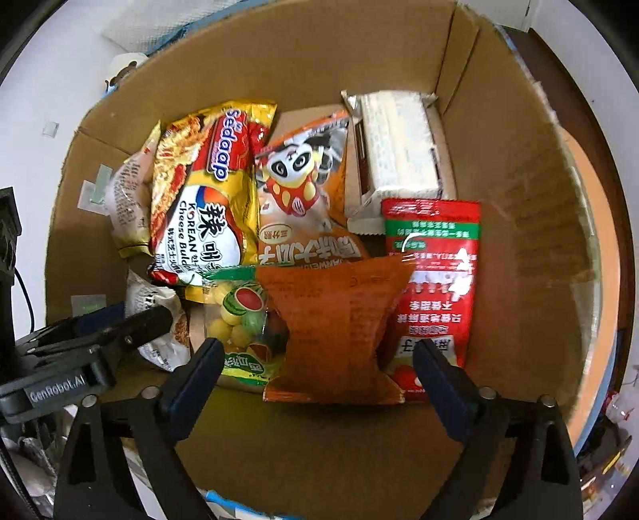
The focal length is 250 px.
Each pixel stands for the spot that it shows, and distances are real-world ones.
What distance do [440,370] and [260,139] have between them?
0.617 ft

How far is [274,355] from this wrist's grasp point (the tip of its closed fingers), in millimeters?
33

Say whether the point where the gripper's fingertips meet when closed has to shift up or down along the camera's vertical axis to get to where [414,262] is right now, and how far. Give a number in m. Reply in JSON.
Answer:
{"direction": "up", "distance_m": 0.041}

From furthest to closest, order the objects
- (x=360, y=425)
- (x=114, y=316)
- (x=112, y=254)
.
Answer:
1. (x=112, y=254)
2. (x=114, y=316)
3. (x=360, y=425)

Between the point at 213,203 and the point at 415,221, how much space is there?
0.128 metres

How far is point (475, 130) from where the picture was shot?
0.348 ft

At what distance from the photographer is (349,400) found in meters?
0.123

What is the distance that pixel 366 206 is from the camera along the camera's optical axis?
140mm

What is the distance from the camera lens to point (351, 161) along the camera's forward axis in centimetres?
16.5

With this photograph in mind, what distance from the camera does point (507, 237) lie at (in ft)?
0.318

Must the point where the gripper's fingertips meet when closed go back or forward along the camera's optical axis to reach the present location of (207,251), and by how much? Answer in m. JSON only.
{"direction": "forward", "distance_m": 0.028}

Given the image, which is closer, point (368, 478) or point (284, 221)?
point (368, 478)

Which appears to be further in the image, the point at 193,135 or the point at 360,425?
the point at 193,135

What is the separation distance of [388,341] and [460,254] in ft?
0.219

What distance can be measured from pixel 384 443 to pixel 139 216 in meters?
0.233

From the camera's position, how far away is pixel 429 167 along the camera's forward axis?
0.125 m

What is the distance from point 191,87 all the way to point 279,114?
0.261 feet

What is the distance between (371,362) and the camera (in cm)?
11.6

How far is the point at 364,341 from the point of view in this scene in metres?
0.114

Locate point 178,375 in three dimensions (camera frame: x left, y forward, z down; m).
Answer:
(0.052, 0.076, 0.039)

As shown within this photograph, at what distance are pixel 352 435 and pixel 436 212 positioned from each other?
5.31 inches

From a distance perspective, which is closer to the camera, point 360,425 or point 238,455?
point 238,455

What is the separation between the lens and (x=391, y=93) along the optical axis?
0.131 metres

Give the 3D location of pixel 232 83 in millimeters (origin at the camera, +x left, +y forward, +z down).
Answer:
(63, 137, -139)

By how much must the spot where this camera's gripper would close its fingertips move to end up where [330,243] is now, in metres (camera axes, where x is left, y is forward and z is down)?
(-0.006, 0.012, -0.052)

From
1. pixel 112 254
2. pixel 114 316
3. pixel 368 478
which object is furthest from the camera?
pixel 112 254

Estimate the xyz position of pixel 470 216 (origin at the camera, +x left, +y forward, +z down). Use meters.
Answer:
(-0.089, 0.122, -0.031)
